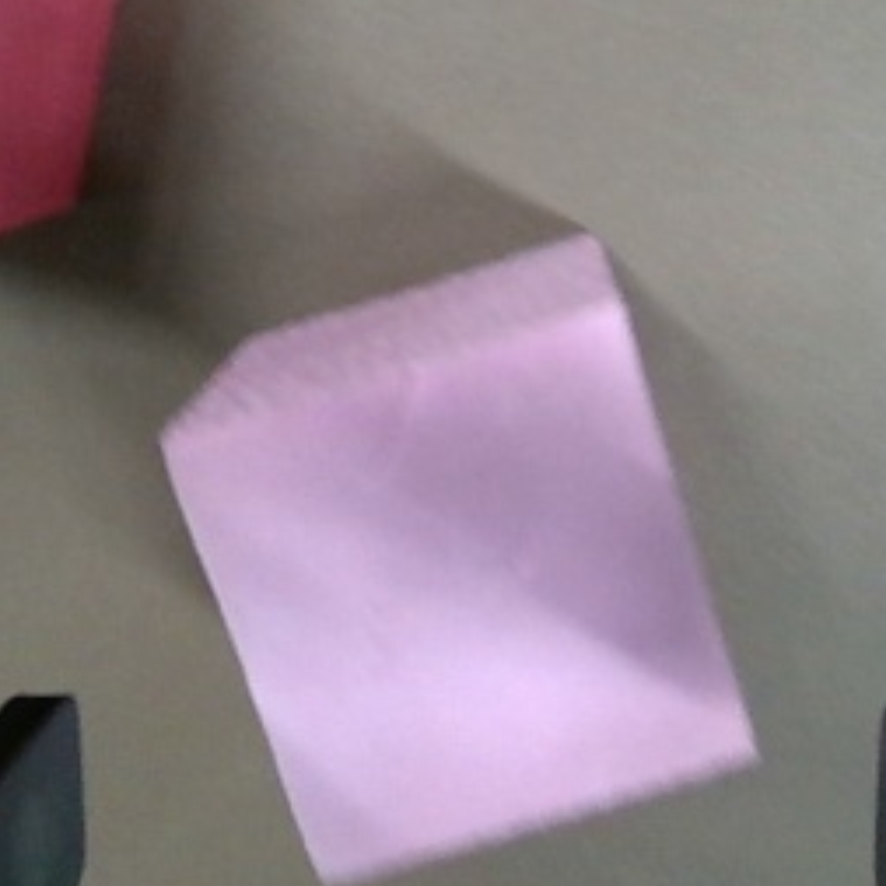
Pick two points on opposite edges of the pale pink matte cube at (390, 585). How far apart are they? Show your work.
Physical size: about 5.6 cm
Endpoints: (233, 634), (677, 496)
Size in pixels = sqrt((677 - 233)^2 + (634 - 496)^2) = 465 px
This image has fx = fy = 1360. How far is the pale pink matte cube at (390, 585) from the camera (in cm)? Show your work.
Distance from the camera = focal length * physical size / size in pixels = 1360 * 5.6 / 465 = 16.4 cm
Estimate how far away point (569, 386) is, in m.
0.160
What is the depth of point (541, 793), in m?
0.168
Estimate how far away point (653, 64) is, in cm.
21.7
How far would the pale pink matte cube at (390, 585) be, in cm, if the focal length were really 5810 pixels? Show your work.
Distance from the camera = focal length * physical size / size in pixels = 5810 * 5.6 / 465 = 70.0 cm
